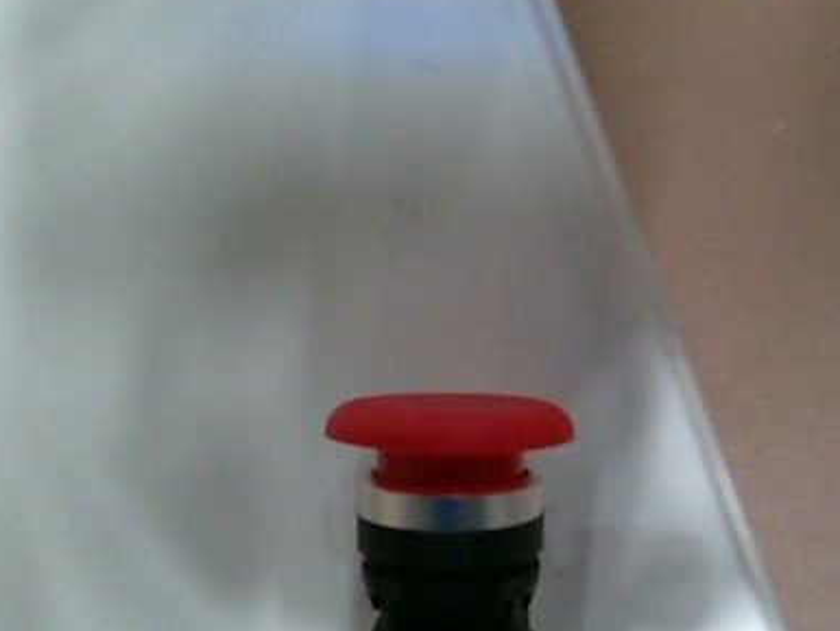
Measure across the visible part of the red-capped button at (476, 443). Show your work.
Physical size ≈ 3.5 cm
Edge pixels: (352, 443), (559, 443)
Size in the image = 559 - 352 = 207 px
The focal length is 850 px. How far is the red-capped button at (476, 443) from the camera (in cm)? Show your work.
Distance = focal length * physical size / size in the image = 850 * 3.5 / 207 = 14.4 cm
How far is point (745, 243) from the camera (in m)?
0.295
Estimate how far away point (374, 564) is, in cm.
13.7
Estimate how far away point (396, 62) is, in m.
0.174
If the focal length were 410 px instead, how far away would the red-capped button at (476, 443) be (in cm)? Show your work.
Distance = focal length * physical size / size in the image = 410 * 3.5 / 207 = 6.9 cm
